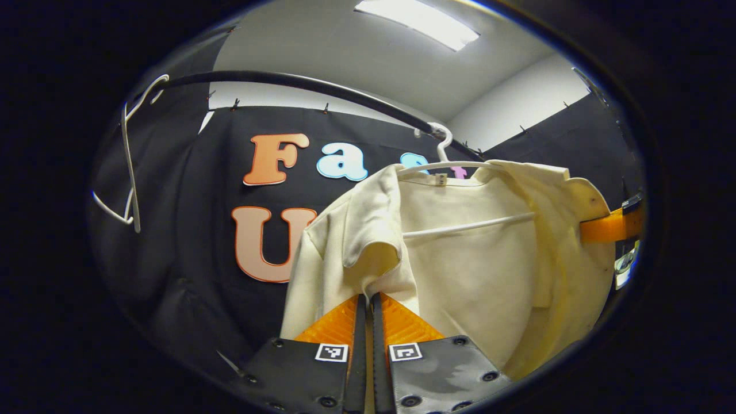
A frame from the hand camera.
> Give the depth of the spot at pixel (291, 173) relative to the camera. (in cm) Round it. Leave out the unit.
67
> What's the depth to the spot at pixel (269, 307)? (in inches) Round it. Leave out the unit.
19
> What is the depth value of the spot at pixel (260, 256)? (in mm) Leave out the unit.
522
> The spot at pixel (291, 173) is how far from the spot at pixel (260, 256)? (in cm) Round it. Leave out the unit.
37
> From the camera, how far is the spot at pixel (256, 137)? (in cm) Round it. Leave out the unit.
66
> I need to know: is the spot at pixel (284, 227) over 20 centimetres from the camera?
Yes
